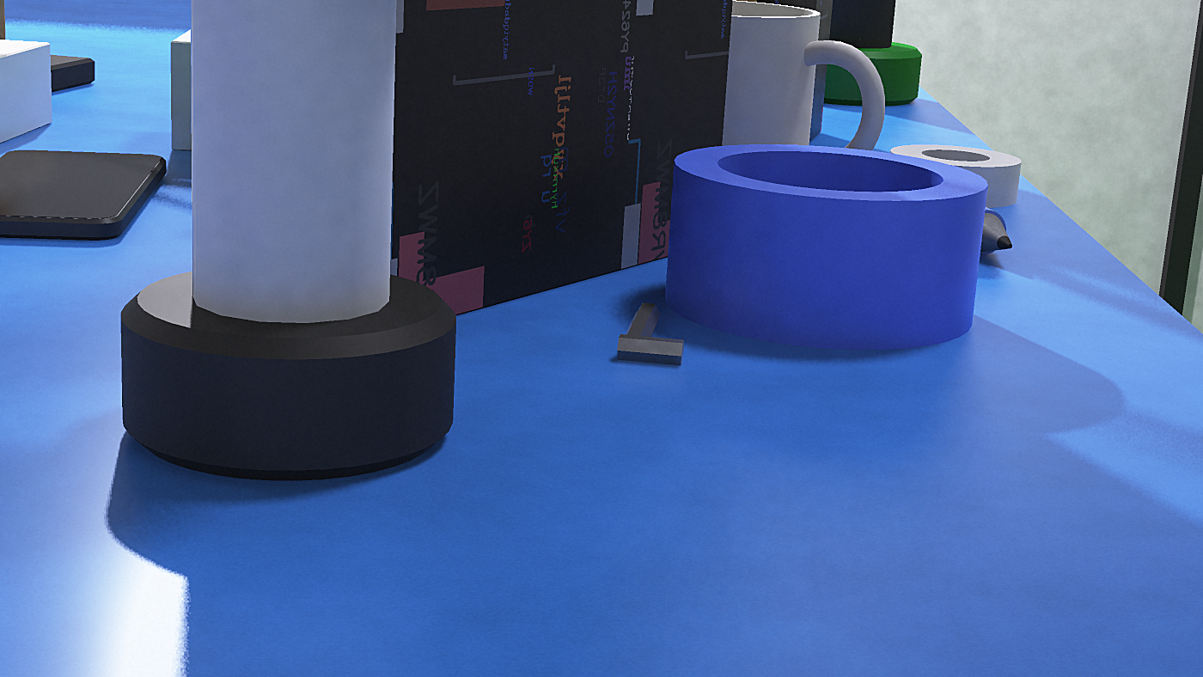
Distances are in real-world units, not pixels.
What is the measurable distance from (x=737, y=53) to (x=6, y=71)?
0.35 metres

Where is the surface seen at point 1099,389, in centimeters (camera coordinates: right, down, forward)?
(14.9, 1.5, 53.0)

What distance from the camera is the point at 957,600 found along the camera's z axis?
14.58 inches

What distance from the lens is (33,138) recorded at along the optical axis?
849 mm

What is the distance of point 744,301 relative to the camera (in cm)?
56.3

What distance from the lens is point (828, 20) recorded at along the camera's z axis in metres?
0.98

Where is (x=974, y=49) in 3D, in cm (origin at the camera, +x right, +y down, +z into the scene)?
(80.6, -62.4, 381.5)

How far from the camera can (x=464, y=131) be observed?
21.88 inches

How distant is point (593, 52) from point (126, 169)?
0.24 metres

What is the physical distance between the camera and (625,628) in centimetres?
34.8

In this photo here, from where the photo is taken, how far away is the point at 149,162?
2.490 ft

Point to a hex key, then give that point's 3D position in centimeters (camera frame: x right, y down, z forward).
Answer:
[645,344], at (1.3, 0.2, 52.9)

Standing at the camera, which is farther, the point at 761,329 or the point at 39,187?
the point at 39,187

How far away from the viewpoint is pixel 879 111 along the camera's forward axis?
751mm

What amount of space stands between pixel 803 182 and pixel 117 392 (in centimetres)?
26.8

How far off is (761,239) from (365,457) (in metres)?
0.18

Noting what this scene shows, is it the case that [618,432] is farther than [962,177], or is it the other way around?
[962,177]

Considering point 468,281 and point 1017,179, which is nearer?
point 468,281
